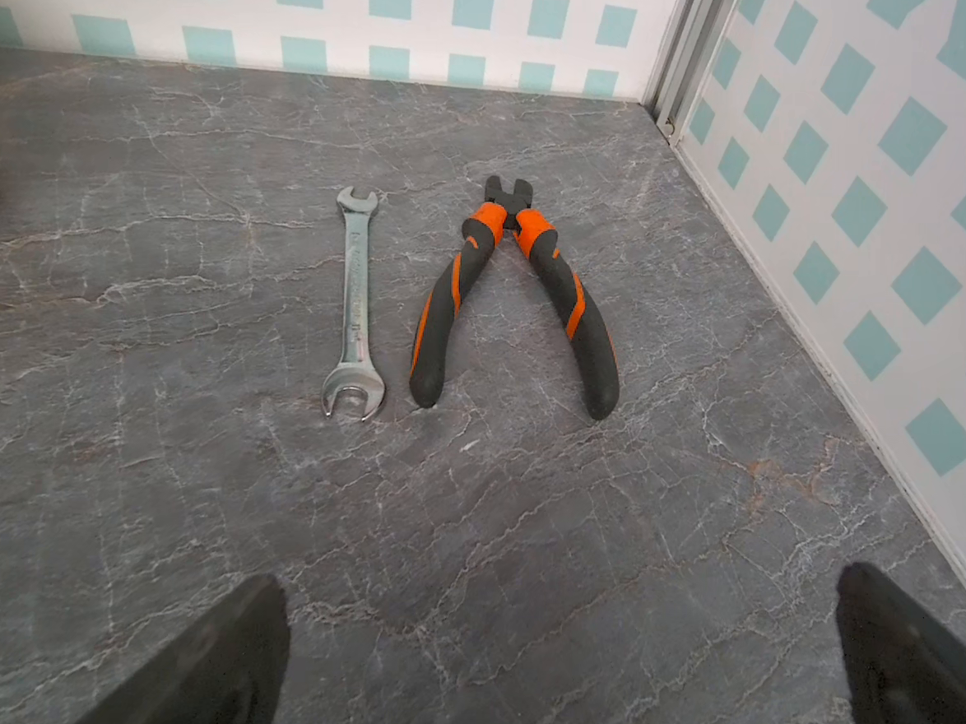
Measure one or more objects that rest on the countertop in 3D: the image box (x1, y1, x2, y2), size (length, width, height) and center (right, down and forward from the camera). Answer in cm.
- orange and black pliers: [410, 175, 619, 420], [13.5, 8.6, 2.1], [1.3, -3.6, 27.3] cm

